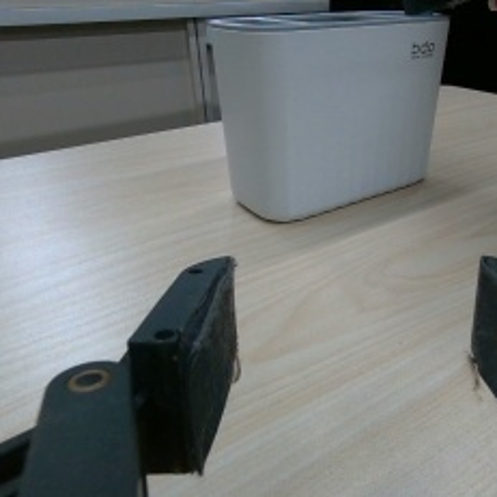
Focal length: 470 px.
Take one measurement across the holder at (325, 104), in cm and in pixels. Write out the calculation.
Actual size ≈ 14.3 cm
Edges: (222, 121), (435, 111)
Apparent size = √((435 - 222)² + (121 - 111)²) = 213 px
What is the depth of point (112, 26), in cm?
140.4
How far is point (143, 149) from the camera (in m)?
0.428
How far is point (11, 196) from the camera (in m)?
0.333
